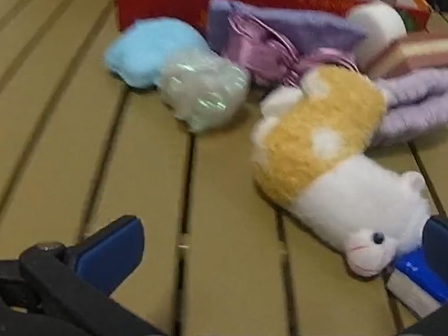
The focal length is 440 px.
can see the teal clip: no
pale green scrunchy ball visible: yes
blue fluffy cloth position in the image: 151,51
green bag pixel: not in frame
